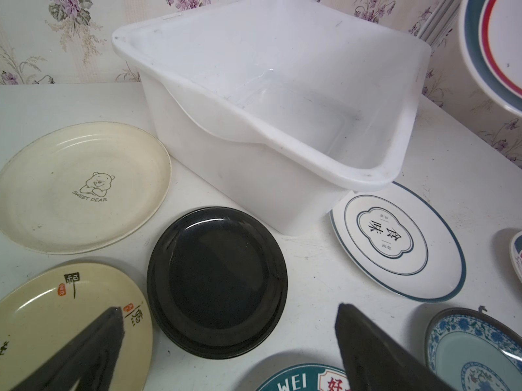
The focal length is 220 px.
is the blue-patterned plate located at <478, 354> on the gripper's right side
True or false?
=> true
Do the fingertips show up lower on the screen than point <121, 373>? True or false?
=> False.
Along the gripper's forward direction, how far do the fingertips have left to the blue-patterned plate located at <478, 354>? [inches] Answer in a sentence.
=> The fingertips would come level with the blue-patterned plate located at <478, 354> after a forward move of 2.9 inches.
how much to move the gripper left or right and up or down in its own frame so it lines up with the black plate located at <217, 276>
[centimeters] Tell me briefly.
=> It's 1.4 centimeters left and 10.1 centimeters down.
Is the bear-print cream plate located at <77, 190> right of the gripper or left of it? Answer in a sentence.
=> With respect to the fingers, the bear-print cream plate located at <77, 190> is located on the left.
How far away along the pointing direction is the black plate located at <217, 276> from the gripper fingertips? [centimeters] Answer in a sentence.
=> In the pointing direction, the distance still to close between the jaws and the black plate located at <217, 276> is 12.1 centimeters.
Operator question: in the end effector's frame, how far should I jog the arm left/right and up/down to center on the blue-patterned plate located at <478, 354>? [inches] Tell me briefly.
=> Move the gripper 10.5 inches right and 6.4 inches down.
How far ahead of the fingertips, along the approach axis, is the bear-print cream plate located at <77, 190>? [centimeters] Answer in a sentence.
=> To be level with the bear-print cream plate located at <77, 190>, the gripper must still advance 20.5 centimeters.
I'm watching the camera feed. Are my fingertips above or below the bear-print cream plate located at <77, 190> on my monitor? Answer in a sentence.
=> In the photo, the fingertips are below the bear-print cream plate located at <77, 190>.
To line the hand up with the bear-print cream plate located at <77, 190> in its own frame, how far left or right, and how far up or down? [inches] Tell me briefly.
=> Shift 7.9 inches left and 1.6 inches down.
